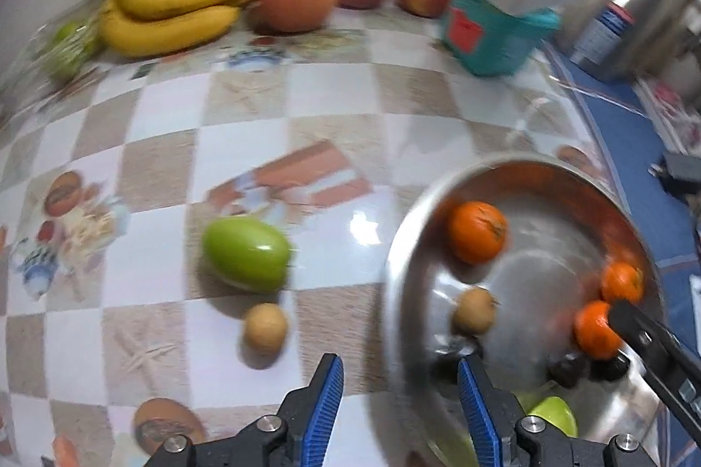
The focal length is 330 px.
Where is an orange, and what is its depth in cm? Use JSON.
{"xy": [478, 226], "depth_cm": 17.6}
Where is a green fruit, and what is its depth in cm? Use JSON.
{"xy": [245, 250], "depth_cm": 14.4}
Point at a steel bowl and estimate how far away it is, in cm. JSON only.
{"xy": [567, 224], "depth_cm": 22.8}
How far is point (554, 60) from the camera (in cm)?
31.0
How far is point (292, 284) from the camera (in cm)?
17.6
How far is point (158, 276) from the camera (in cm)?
15.8
